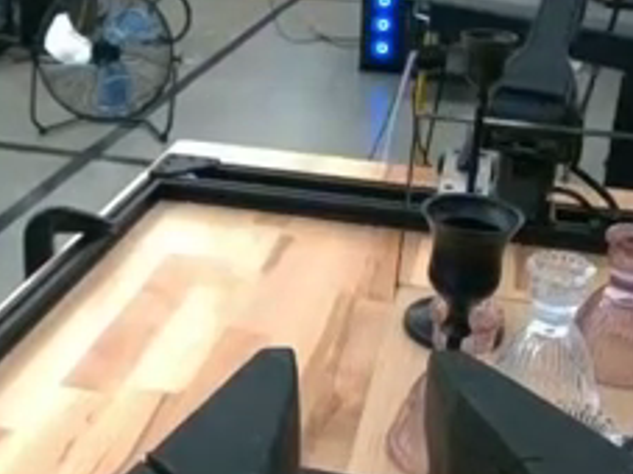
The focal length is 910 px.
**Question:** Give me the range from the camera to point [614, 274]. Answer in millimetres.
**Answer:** 556 mm

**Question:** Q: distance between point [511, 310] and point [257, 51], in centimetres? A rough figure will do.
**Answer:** 333 cm

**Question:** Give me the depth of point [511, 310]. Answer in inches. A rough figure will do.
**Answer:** 24 in

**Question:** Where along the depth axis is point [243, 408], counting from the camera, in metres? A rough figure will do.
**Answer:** 0.09 m

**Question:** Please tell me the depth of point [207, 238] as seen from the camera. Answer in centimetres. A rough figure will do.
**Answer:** 72 cm

